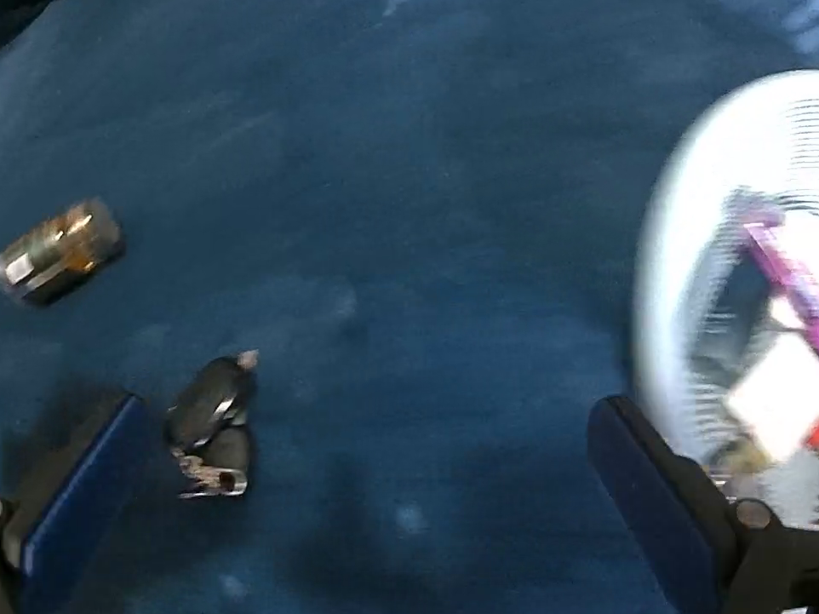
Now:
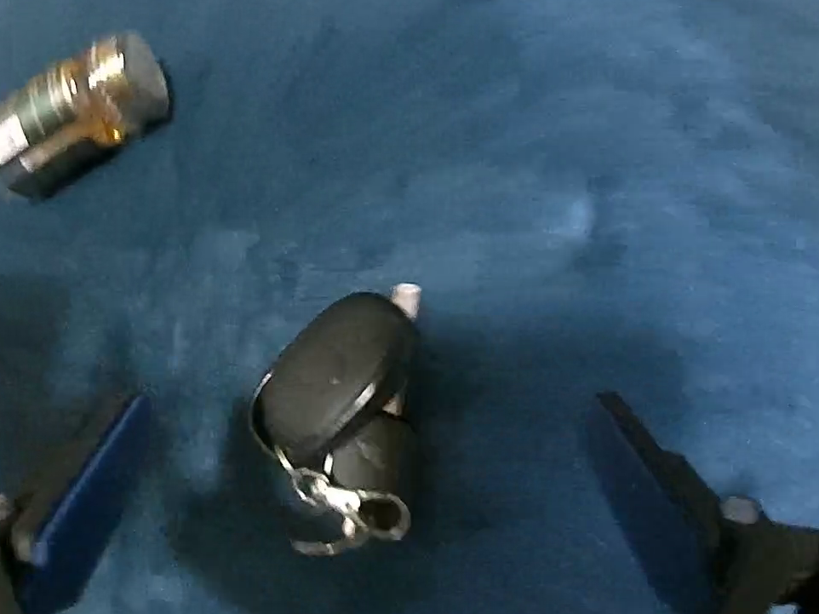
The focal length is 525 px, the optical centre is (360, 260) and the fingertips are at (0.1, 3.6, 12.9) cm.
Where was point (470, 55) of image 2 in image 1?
[298, 200]
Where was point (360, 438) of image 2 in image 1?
[220, 438]
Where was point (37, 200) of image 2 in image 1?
[39, 308]
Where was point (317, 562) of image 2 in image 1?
[193, 511]
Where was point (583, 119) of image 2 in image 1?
[359, 239]
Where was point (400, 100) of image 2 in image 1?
[254, 234]
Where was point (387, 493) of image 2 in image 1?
[234, 469]
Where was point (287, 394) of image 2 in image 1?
[181, 416]
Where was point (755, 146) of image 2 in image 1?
[477, 239]
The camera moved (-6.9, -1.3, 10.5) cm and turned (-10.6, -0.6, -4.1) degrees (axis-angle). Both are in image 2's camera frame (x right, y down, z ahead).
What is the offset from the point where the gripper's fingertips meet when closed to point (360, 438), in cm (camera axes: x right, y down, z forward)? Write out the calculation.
In image 1: (220, 438)
Lens distortion: too large to triangulate
Depth by eye ≈ 13.7 cm
Right of the camera ≈ 0.0 cm
Down from the camera ≈ 4.9 cm
Offset = (right, down, depth) - fingertips = (0.0, 4.9, 13.7) - (0.1, 3.6, 12.9) = (-0.1, 1.3, 0.8) cm
Between the fingers? maybe
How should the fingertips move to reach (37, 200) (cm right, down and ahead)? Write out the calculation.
In image 1: (39, 308)
Lens distortion: too large to triangulate
Depth by eye ≈ 20.8 cm
Right of the camera ≈ -14.9 cm
Down from the camera ≈ -2.7 cm
Offset = (right, down, depth) - fingertips = (-14.9, -2.7, 20.8) - (0.1, 3.6, 12.9) = (-15.0, -6.3, 7.9) cm
Between the fingers? no
